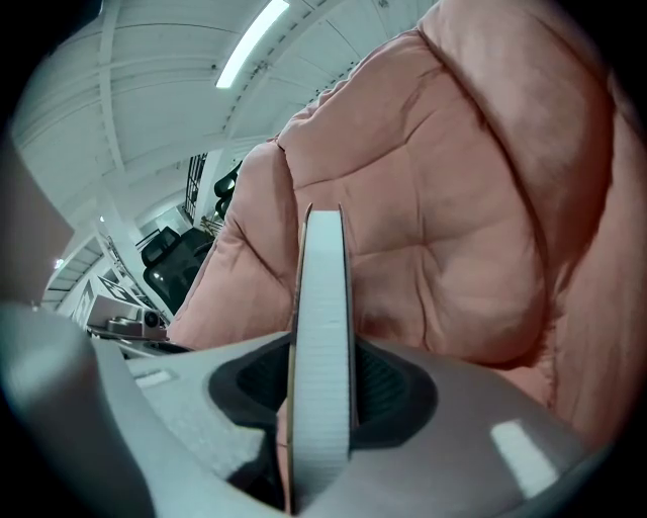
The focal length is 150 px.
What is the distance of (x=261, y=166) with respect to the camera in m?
0.318

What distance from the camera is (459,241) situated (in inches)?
4.75

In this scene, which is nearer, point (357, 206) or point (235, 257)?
point (357, 206)

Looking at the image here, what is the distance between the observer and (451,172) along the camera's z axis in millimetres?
121

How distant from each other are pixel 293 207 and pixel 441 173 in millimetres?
275

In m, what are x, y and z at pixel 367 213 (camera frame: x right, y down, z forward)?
(0.064, -0.071, 0.213)

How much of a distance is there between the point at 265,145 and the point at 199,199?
616.1cm

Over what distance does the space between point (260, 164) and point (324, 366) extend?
41.3 centimetres

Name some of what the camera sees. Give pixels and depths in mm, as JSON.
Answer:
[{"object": "pink backrest", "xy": [455, 233], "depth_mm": 124}]

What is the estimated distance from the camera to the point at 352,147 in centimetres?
20.8

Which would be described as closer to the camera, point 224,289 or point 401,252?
point 401,252

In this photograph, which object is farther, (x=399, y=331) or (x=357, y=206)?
(x=357, y=206)

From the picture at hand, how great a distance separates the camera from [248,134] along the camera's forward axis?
9.679ft

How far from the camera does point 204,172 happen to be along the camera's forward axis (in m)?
3.499

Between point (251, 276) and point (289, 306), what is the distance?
96 millimetres

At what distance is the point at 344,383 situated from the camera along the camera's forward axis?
0.212 ft

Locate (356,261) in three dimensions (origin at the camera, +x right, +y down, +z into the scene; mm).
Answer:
(49, -2, 227)

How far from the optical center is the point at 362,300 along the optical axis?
8.29 inches
